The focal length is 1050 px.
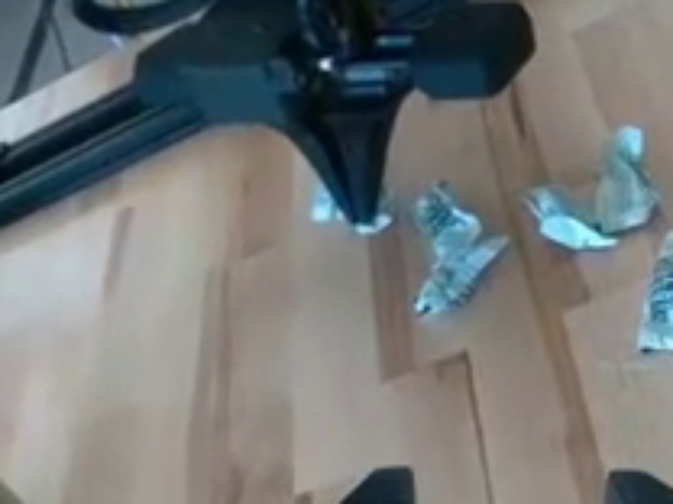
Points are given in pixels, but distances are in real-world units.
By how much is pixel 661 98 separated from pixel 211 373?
25.8cm

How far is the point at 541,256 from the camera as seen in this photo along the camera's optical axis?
468 mm

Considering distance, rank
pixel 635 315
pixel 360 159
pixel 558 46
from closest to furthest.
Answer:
pixel 635 315
pixel 360 159
pixel 558 46

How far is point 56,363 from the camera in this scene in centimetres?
60.3

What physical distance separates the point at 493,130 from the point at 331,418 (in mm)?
181

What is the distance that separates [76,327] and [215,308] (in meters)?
0.10

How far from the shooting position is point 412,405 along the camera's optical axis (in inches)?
17.54

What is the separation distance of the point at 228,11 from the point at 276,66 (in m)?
0.05

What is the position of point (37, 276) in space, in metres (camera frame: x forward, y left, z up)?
(0.684, 0.189, -0.017)

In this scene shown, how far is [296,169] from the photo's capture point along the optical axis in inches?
24.33

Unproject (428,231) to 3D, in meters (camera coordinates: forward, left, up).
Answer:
(0.511, -0.046, 0.010)

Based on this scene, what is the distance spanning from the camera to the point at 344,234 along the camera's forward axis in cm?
55.3

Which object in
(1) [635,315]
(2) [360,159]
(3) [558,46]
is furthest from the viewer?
(3) [558,46]

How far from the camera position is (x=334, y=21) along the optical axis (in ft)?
1.47

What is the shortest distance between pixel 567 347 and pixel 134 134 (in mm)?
388

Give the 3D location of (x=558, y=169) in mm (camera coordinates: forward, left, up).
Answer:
(503, -107, 39)

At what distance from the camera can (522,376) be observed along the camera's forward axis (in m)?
0.43

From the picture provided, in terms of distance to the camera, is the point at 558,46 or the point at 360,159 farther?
the point at 558,46

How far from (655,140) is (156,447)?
27.9 centimetres

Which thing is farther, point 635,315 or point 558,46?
point 558,46

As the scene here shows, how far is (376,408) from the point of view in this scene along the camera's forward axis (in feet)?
1.49

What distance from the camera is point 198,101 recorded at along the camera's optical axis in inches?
18.33
